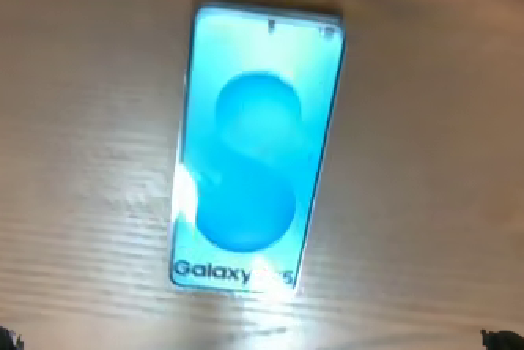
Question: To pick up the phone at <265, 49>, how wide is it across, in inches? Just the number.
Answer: 2.7

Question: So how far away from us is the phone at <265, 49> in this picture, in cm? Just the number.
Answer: 22.5

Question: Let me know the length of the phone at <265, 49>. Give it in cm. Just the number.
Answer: 14.4

